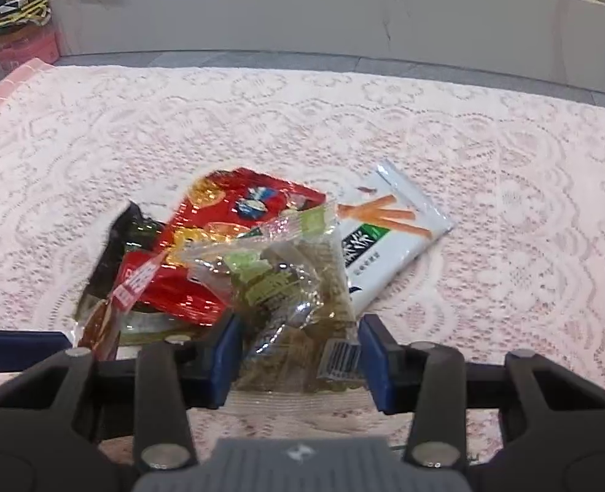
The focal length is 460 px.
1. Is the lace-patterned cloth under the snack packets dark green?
No, the lace-patterned cloth is pale pink.
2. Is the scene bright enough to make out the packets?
Yes, the scene is well lit and the packets are easy to make out, though the image is a little soft.
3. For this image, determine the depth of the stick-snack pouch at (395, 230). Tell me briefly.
Measured from the camera, the stick-snack pouch at (395, 230) is 26.8 cm away.
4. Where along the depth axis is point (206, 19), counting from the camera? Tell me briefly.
The depth of point (206, 19) is 147.1 cm.
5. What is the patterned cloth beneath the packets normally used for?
It is normally used to cover and decorate a surface such as a table.
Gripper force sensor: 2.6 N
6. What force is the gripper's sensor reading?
The gripper's force sensor reads 2.6 N.
